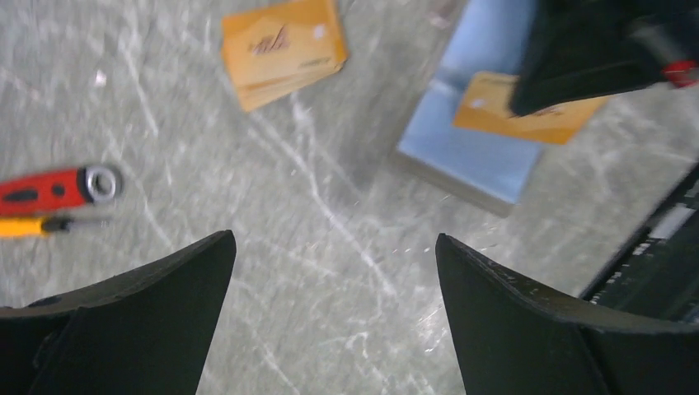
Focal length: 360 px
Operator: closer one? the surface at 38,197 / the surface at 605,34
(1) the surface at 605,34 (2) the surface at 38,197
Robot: 1
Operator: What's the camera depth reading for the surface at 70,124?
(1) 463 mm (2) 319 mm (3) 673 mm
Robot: 2
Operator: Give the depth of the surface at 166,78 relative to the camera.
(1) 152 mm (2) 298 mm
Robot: 2
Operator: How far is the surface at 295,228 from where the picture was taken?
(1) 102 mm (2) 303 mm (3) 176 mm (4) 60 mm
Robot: 2
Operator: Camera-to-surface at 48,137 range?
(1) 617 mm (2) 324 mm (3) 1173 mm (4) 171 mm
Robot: 2
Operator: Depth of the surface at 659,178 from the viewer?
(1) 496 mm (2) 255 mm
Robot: 2
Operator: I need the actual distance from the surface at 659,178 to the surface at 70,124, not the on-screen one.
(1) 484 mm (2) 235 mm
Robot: 1
